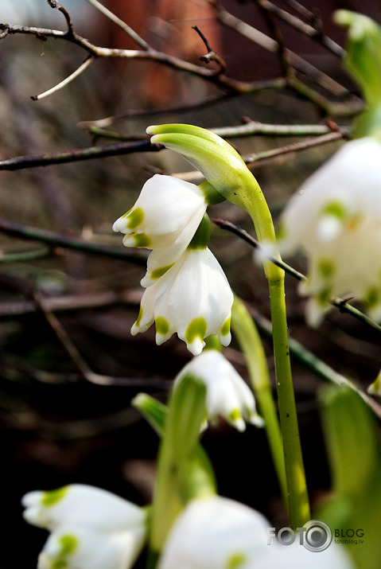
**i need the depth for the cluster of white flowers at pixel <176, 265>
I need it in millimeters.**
179 millimeters.

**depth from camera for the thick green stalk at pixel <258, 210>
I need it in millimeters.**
172 millimeters.

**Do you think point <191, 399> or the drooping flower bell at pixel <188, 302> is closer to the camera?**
Point <191, 399>.

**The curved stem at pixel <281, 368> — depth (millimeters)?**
177 millimeters.

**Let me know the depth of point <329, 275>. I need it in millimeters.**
134 millimeters.

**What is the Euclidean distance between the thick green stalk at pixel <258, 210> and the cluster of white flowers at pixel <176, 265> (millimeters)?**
21 millimeters.

